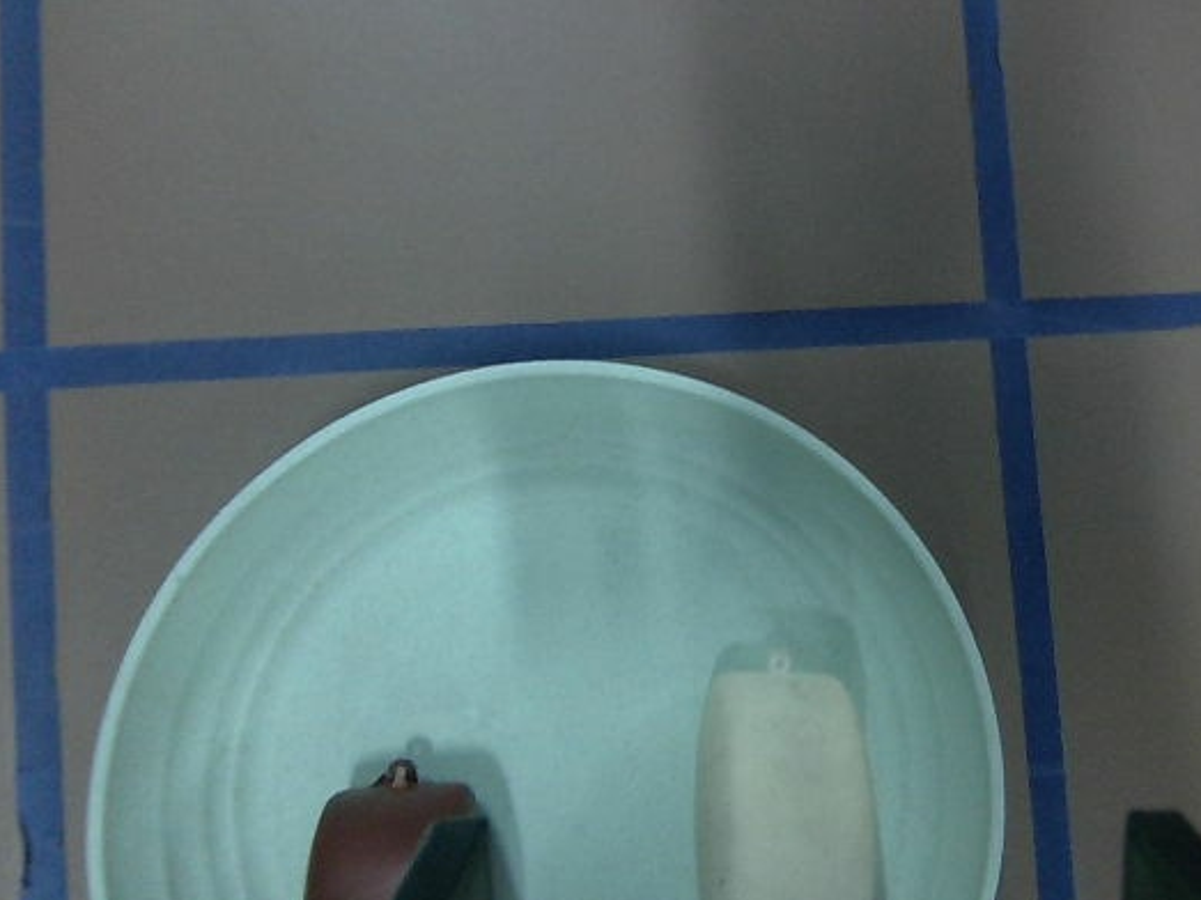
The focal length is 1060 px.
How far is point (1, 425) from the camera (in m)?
0.248
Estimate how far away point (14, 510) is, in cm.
24.7
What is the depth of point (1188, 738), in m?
0.280
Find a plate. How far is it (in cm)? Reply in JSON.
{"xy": [499, 572], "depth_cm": 25.7}
